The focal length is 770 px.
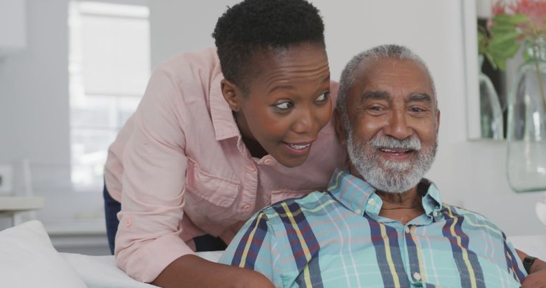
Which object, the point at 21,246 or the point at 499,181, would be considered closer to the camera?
the point at 21,246

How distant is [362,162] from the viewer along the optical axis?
5.02 ft

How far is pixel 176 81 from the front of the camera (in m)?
1.49

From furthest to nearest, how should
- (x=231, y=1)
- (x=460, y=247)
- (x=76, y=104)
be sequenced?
1. (x=76, y=104)
2. (x=231, y=1)
3. (x=460, y=247)

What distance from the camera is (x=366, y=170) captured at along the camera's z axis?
60.1 inches

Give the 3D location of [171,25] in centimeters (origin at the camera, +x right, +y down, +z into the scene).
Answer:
(-34, -39, 258)

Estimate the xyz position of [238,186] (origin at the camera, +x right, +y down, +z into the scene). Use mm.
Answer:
(-69, 85, 1557)

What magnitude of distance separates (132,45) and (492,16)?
2.59 metres

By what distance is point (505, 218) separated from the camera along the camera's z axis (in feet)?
8.09

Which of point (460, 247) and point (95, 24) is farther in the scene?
point (95, 24)

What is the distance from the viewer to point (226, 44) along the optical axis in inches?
54.3

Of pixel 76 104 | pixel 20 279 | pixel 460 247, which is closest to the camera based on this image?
pixel 20 279

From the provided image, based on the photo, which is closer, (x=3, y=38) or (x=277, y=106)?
(x=277, y=106)

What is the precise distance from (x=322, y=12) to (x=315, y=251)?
1264 millimetres

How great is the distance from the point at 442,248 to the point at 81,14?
11.8ft

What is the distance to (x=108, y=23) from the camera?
4666mm

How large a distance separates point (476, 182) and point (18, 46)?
8.57 ft

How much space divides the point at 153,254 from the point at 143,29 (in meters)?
3.55

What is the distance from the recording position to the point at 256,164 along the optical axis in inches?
60.6

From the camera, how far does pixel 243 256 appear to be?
1.40m

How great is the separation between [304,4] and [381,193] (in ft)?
1.43

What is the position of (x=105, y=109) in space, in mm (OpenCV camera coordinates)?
(-994, -207, 4650)

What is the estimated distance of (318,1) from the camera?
251 cm
